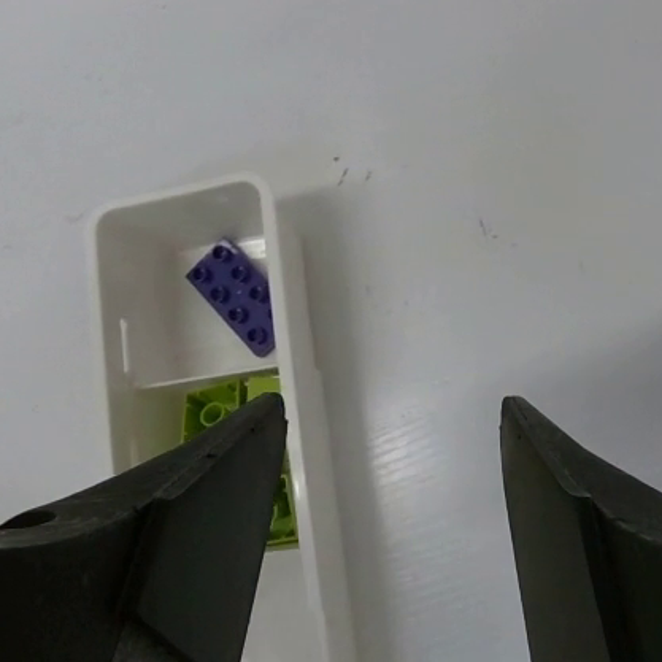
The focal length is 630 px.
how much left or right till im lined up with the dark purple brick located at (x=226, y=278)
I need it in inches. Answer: left: 3.9
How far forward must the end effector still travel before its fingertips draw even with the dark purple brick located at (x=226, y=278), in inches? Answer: 6.3
